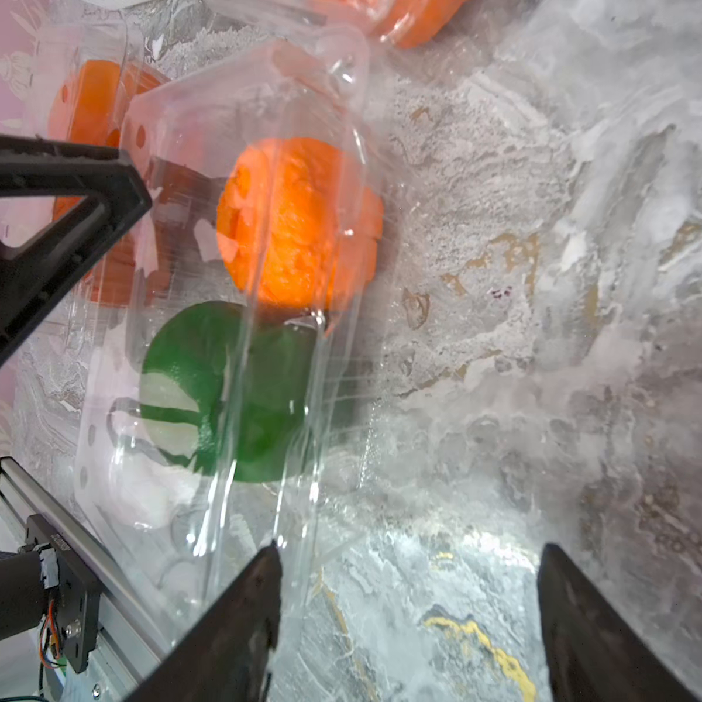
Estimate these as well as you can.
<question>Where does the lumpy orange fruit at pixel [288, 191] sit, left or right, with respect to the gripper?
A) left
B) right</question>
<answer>A)</answer>
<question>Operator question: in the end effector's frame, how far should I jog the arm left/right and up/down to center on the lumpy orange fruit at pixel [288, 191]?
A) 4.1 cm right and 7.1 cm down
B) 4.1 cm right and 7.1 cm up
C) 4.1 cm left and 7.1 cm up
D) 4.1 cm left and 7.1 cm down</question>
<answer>C)</answer>
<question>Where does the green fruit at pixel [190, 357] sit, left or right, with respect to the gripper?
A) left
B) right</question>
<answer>A)</answer>
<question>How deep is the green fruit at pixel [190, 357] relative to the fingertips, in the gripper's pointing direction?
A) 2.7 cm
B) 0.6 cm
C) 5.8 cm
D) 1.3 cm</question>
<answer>C)</answer>
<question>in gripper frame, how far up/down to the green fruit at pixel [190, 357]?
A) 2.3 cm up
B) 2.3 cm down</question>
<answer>A)</answer>
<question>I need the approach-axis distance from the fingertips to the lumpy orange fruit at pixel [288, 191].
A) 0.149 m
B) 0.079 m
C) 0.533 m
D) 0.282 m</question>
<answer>B)</answer>
